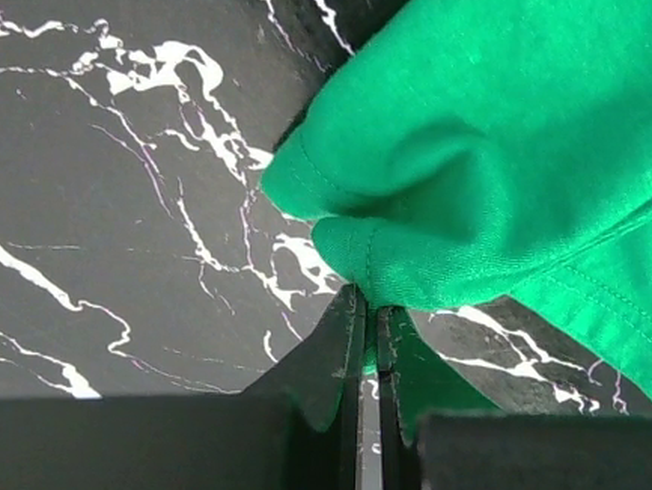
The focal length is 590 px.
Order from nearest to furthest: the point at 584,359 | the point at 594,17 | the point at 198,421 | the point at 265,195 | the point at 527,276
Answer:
the point at 198,421
the point at 594,17
the point at 527,276
the point at 265,195
the point at 584,359

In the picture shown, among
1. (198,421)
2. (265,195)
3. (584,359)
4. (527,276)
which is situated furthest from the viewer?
(584,359)

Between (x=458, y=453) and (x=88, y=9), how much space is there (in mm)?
146

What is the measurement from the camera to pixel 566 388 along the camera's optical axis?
20.9 cm

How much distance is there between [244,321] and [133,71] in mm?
91

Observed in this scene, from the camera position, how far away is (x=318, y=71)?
150 millimetres

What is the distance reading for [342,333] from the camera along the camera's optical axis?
0.363 ft

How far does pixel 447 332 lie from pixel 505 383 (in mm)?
33

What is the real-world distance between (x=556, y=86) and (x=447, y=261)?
52 millimetres

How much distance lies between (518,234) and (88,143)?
0.402 ft

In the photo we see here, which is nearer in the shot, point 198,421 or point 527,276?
point 198,421

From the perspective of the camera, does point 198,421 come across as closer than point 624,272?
Yes

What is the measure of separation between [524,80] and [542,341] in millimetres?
95

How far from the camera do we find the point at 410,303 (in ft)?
0.456

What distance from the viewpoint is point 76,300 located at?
0.696ft

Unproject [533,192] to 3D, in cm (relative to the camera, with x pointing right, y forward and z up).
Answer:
(5.4, 14.9, 1.4)

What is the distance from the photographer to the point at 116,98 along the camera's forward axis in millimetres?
163

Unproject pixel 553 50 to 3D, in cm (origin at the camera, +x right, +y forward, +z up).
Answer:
(5.6, 13.7, 4.8)

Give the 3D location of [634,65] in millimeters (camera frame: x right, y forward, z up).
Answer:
(76, 136, 44)

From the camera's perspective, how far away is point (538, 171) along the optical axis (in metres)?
0.148

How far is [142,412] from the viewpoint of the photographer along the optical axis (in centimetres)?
3.5

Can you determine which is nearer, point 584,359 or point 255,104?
point 255,104

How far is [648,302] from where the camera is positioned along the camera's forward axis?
17.5 cm
